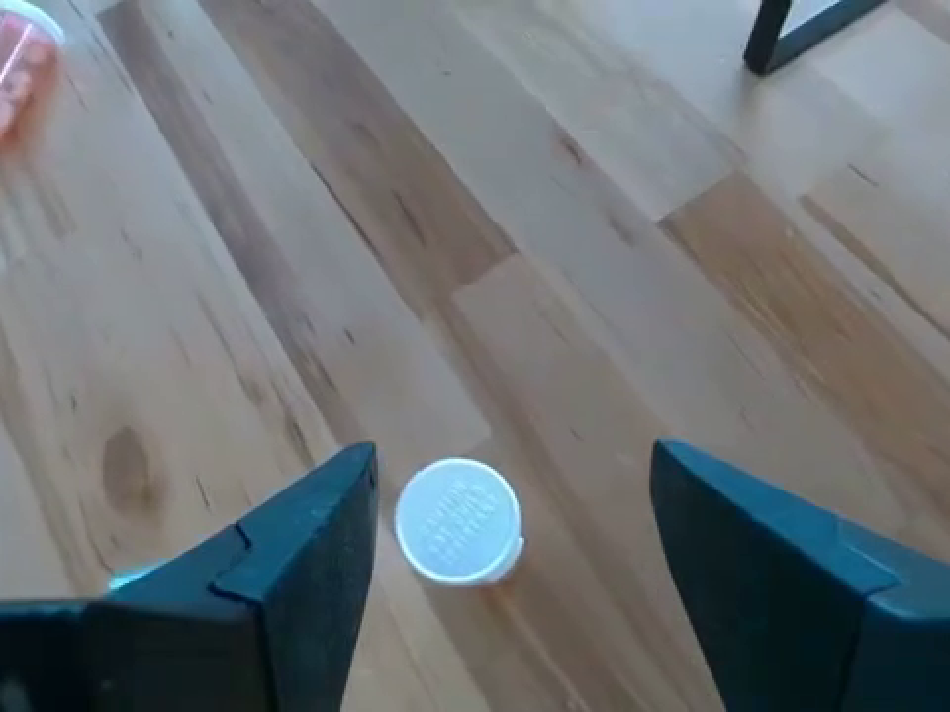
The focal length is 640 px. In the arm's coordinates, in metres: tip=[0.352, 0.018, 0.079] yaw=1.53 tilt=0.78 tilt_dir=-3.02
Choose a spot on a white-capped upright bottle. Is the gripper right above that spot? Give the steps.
White-capped upright bottle: at (456, 523)
Going straight down, the gripper lands at: (549, 538)
Gap right in the image ≈ -0.017 m
Gap up in the image ≈ -0.005 m (measured parallel to the ground, though from here the point appears above the landing spot)
Image right, in the arm's axes = (cos(yaw), sin(yaw)) = (cos(1.53), sin(1.53)) = (0.041, 0.999)
Image up, in the arm's axes = (-sin(yaw), cos(yaw)) = (-0.999, 0.041)
Move = gap right × image right + gap up × image up = -0.017 × (0.041, 0.999) + (-0.005) × (-0.999, 0.041) = (0.004, -0.017) m
Target = tip + move = (0.352, 0.018) + (0.004, -0.017) = (0.356, 0.001) m
Distance to move = √(0.004² + (-0.017)²) = 0.017 m
Lined up (within 0.02 m)? 0.017 < 0.02, so yes
